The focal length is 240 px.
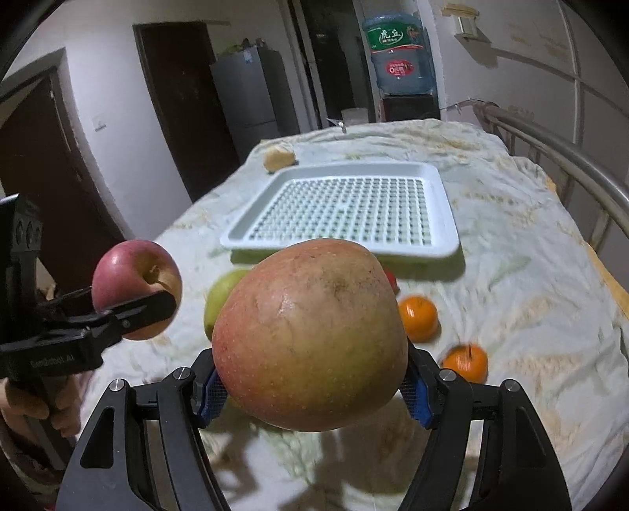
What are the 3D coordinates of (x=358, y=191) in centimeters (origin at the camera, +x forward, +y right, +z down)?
(39.8, 7.9, -12.2)

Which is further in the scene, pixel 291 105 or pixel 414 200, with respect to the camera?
pixel 291 105

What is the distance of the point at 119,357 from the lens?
9.24 inches

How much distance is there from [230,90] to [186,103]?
0.44 metres

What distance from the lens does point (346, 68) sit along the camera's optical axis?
223.1 centimetres

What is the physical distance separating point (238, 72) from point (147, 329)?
2.24m

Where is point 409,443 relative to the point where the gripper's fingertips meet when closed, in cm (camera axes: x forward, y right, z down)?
(0.1, 7.1, 9.7)

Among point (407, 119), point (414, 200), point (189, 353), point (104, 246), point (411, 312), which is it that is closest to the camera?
point (411, 312)

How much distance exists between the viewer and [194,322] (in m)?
0.26

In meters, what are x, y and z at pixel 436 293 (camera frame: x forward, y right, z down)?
(0.231, 0.132, 0.033)

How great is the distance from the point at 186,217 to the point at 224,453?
0.49m

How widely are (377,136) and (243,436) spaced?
71.9 cm

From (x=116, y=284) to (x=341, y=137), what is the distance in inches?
27.23

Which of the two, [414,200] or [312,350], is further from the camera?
[414,200]

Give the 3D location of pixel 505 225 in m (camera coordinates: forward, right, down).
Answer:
(0.262, 0.277, -0.053)

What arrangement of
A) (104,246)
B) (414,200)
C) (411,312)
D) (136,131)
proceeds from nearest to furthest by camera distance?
(411,312), (414,200), (136,131), (104,246)

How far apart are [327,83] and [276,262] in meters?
2.98

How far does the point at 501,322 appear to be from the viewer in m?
0.18

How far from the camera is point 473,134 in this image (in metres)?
0.48

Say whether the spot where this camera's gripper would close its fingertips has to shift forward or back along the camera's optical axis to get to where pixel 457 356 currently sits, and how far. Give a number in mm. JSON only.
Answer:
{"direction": "forward", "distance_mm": 24}

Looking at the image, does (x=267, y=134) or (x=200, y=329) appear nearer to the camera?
(x=200, y=329)

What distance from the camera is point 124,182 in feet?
3.75

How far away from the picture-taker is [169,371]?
217 millimetres

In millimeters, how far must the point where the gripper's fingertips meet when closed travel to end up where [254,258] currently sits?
222

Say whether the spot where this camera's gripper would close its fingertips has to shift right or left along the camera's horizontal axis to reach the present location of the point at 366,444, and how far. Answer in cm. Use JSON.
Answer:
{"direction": "right", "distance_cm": 3.9}

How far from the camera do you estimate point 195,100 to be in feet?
4.96

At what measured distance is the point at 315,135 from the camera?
0.70 meters
